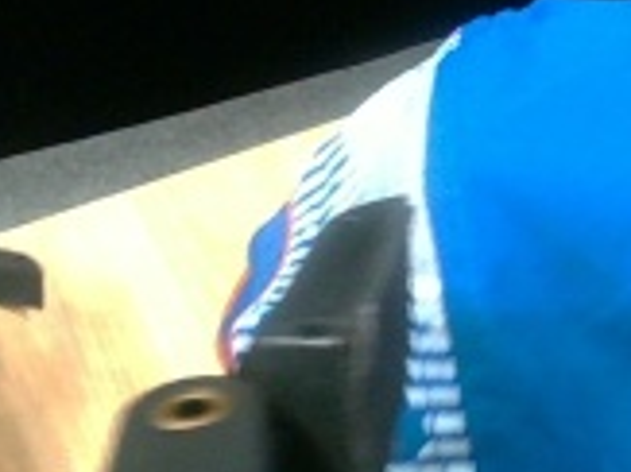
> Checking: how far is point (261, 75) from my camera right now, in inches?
Around 55.1 in.
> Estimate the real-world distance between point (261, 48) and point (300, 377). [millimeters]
Straight line: 1327 mm.
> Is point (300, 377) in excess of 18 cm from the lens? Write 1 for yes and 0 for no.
0
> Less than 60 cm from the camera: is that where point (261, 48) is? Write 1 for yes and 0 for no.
0
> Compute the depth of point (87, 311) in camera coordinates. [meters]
I'd estimate 0.465 m.
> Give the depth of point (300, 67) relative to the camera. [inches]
It's 55.5 in away.
